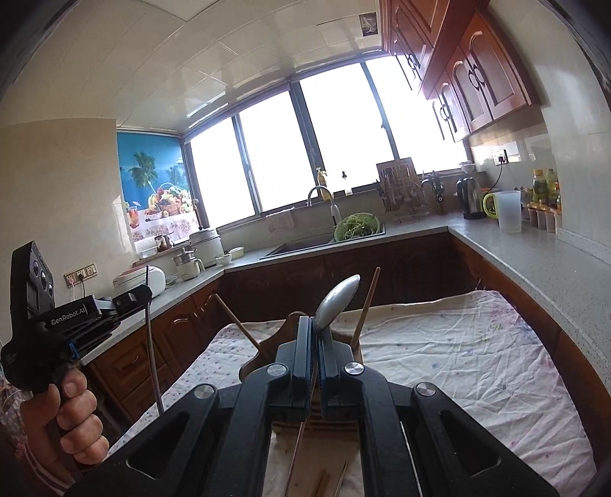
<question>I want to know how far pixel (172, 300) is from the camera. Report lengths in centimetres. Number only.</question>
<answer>111.7</answer>
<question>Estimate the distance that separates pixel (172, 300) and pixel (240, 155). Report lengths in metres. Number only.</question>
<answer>1.577</answer>
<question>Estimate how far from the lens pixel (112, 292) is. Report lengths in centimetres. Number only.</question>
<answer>118.2</answer>
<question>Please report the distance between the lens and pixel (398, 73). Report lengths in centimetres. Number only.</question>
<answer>145.0</answer>
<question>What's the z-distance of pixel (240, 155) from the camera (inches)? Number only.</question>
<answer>81.4</answer>
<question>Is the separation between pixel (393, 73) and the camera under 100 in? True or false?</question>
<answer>true</answer>
